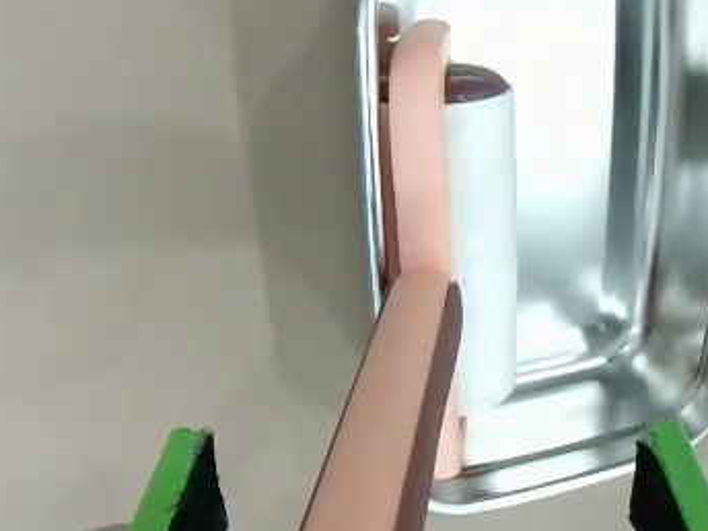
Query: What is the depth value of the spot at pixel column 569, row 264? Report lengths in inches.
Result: It's roughly 10.6in from the lens.
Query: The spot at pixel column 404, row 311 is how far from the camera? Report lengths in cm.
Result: 16.9cm, roughly.
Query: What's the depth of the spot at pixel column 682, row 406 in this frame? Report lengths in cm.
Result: Close to 25.2cm.
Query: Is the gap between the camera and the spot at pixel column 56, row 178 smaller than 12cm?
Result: No
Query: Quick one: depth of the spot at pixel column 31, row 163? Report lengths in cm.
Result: 21.7cm from the camera.
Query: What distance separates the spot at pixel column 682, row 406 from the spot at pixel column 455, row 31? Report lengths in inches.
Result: Around 6.1in, point to point.
